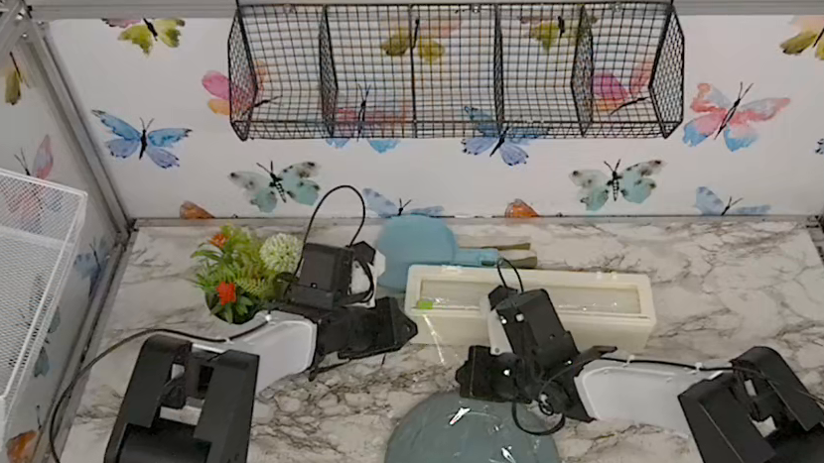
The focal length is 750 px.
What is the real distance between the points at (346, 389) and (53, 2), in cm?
62.4
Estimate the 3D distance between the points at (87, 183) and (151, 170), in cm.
9.8
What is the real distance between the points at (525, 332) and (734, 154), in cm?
55.2
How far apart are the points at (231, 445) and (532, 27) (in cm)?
66.6
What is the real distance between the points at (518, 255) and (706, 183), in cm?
33.4
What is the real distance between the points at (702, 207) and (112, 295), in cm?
97.4
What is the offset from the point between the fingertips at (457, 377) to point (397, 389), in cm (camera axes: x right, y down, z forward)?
-8.2, 1.7, 0.7
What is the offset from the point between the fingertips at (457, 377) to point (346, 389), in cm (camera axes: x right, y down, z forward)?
-15.2, 1.7, 0.7
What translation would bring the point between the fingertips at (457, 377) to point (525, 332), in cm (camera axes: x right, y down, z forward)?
7.3, -7.1, -18.4
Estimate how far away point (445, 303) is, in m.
1.035
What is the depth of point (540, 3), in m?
0.938
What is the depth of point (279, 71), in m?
1.016
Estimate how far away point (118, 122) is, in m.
1.120
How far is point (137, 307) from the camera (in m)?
1.129
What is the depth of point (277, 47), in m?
0.983
